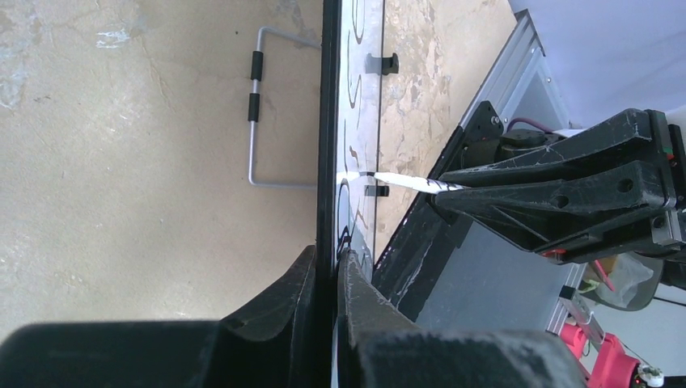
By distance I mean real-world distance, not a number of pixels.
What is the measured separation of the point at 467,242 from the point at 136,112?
0.48 meters

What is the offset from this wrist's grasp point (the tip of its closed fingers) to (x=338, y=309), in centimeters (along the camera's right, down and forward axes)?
(0.6, 0.3, -6.3)

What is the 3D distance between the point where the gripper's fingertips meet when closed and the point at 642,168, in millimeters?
162

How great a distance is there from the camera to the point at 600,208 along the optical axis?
0.608 ft

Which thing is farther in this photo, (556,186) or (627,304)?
(627,304)

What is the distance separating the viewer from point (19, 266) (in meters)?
0.25

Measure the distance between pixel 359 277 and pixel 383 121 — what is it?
14.07 inches

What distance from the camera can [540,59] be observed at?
63.7 centimetres

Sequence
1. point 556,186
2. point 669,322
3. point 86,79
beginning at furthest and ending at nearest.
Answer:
point 669,322 → point 86,79 → point 556,186

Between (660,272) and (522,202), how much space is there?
1398mm

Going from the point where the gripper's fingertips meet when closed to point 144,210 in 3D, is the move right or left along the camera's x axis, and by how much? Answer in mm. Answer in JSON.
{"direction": "left", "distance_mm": 164}

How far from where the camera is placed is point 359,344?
33mm

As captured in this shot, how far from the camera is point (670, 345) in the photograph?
1655 millimetres

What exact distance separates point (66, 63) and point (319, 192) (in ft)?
0.86

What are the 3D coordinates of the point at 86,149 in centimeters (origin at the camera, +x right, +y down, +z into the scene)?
(-20.1, -3.7, 26.4)

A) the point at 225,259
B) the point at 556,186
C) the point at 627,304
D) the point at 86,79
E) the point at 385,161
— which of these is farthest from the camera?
the point at 627,304

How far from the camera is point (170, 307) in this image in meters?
0.31

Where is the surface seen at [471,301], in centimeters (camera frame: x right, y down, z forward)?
(20.3, 17.3, 57.4)

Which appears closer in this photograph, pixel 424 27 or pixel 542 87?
pixel 424 27

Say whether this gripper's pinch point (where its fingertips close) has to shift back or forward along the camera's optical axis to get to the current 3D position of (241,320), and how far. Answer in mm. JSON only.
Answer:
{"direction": "back", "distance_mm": 74}

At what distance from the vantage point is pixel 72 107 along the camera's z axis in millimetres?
257

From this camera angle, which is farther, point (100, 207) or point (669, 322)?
point (669, 322)

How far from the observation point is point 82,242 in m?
0.27

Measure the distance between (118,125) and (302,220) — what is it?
18.9 centimetres

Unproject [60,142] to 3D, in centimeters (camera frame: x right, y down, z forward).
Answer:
(-21.4, -4.0, 25.4)

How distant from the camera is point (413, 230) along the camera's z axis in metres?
0.48

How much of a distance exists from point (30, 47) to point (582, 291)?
1.53 metres
